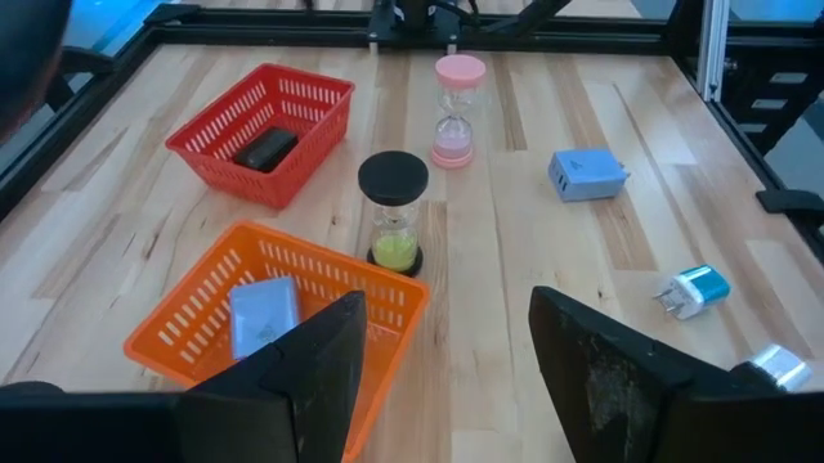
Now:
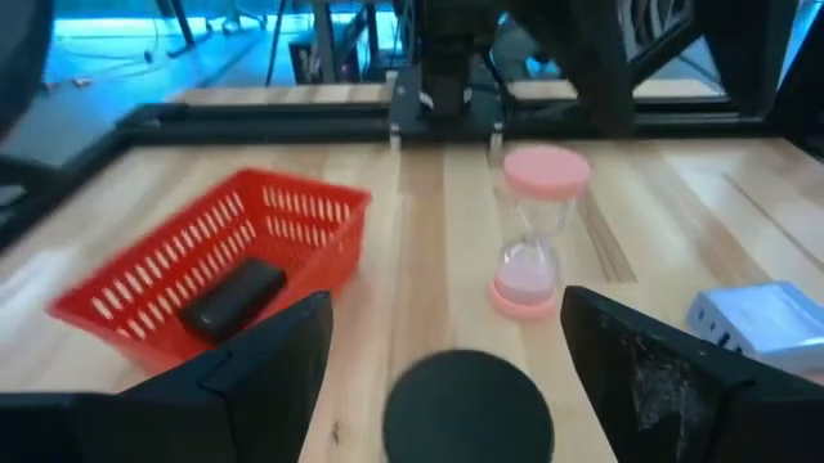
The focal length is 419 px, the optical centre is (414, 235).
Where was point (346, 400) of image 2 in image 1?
[339, 206]
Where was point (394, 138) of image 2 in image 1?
[373, 44]
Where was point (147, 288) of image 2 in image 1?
[212, 140]
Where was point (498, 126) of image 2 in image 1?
[453, 38]
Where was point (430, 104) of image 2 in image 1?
[402, 16]
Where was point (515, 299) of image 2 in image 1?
[444, 155]
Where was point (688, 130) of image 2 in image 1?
[601, 47]
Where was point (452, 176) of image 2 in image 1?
[415, 76]
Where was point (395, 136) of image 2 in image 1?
[374, 43]
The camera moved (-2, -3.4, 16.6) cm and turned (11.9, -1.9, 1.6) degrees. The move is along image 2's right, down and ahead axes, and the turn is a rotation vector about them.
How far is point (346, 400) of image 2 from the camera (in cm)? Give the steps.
In image 1: (339, 206)
Lens distortion: small
With the camera's turn undone = (339, 206) rotated by (-11.9, 1.9, -1.6) degrees = (353, 295)
Parallax in y = 295 - 400 = -105 px
Pixels from centre = 295 - 235 = 60 px
Depth = (focal length * move down - pixels from centre * move ahead) / parallax = (419 * (-3.4) - 60 * 16.6) / (-105) = (-1424.6 - 996) / (-105) = -2420.6 / (-105) = 23.1 cm
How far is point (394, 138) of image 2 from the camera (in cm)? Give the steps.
In image 1: (373, 44)
Lens distortion: small
With the camera's turn undone = (373, 44) rotated by (-11.9, 1.9, -1.6) degrees = (386, 143)
Parallax in x = 386 - 394 = -8 px, too small to triangulate
Estimated depth: about 43.8 cm
